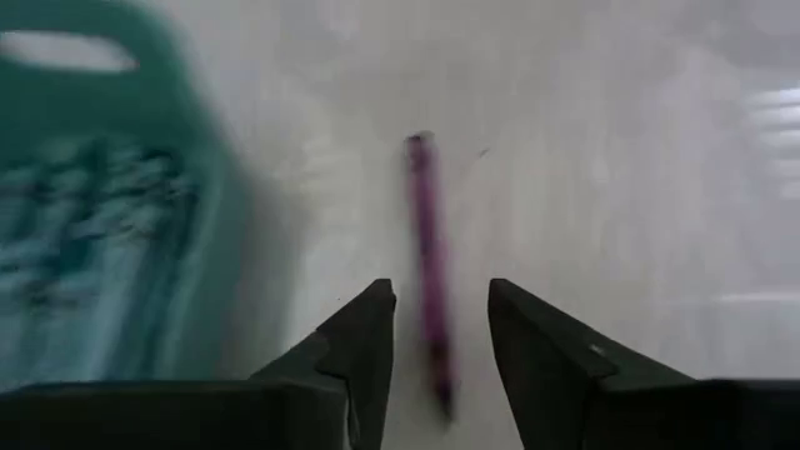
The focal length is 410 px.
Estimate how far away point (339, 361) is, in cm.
6.4
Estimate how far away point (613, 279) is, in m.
0.13
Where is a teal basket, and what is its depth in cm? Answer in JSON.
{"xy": [63, 104], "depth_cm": 13.6}
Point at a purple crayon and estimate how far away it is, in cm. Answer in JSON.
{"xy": [420, 149], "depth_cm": 14.9}
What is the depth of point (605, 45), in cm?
16.1
